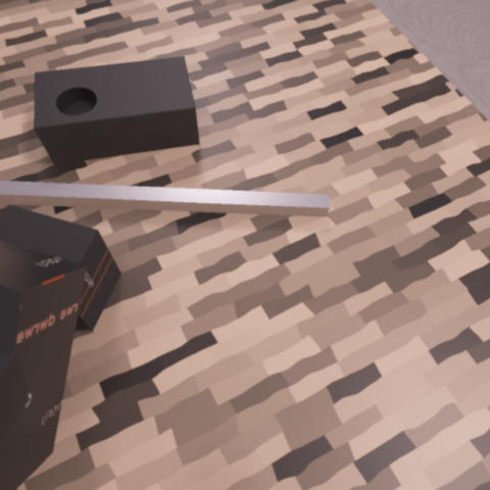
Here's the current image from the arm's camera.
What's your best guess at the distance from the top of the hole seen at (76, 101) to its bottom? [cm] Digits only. 1
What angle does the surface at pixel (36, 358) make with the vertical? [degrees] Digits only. 0
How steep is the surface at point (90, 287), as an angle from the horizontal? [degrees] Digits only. 90
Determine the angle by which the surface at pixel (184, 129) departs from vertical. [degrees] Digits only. 0
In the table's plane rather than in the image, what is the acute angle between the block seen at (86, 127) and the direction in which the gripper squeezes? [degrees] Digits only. 13
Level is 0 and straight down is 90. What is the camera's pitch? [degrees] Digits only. 61
